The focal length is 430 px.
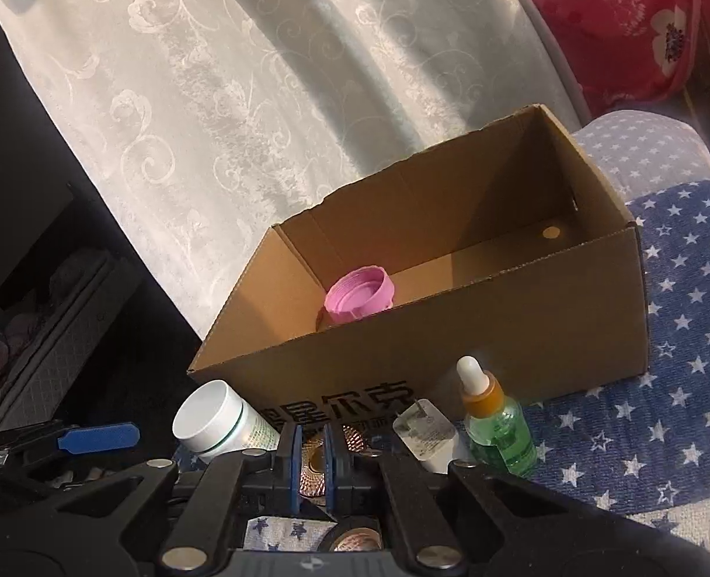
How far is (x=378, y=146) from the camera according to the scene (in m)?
0.986

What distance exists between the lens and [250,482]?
8.7 centimetres

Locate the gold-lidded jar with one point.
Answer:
(316, 453)

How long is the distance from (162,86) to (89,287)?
169.3 centimetres

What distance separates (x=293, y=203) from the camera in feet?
2.437

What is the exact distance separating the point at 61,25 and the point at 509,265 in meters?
0.630

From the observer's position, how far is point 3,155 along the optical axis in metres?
1.873

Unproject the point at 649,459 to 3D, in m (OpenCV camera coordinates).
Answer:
(0.164, 0.087, 0.185)

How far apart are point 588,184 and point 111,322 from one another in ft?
7.104

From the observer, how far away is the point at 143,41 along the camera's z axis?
508 millimetres

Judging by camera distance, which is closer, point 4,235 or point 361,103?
point 361,103

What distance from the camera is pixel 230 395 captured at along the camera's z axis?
26.3 centimetres

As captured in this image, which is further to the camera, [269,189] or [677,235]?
[269,189]

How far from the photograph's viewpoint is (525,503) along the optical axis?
0.071 m

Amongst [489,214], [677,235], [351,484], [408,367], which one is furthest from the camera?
[489,214]

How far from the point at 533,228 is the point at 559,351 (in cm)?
20.0

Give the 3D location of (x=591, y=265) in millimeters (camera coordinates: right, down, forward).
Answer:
(112, -13, 186)

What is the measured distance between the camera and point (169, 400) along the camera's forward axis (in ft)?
5.161
